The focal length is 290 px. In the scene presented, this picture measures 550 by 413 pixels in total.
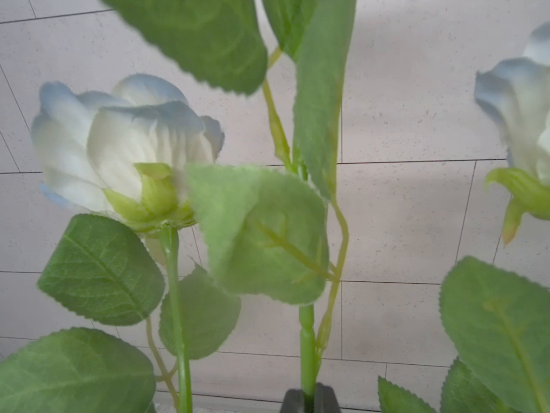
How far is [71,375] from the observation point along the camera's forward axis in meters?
0.110

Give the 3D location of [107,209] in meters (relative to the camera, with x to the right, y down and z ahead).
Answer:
(-0.065, 0.002, 0.126)

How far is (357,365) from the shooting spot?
1.185ft

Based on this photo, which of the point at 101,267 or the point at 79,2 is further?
the point at 79,2

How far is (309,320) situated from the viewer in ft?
0.326

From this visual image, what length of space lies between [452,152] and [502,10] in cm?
9.9

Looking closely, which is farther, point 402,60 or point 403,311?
point 403,311

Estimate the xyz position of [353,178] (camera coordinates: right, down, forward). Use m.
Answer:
(0.076, -0.024, 0.277)

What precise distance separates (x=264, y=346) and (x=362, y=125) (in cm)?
29.1

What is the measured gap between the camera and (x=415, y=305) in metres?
0.310

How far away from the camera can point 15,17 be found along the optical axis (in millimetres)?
299

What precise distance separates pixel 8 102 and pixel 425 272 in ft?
1.491

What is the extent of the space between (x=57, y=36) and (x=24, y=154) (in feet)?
0.438

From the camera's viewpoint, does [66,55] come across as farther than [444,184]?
Yes

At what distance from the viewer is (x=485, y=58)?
217 millimetres

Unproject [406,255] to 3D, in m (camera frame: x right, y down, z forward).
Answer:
(0.139, 0.049, 0.294)

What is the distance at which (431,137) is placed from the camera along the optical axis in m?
0.247

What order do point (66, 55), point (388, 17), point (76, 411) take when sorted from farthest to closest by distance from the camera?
point (66, 55), point (388, 17), point (76, 411)

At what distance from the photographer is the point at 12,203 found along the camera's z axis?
0.391 meters

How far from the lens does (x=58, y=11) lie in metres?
0.286

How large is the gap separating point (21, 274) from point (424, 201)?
52.1 cm

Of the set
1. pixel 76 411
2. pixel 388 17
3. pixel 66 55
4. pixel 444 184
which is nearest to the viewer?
pixel 76 411

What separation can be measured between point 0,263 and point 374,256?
49.1 centimetres
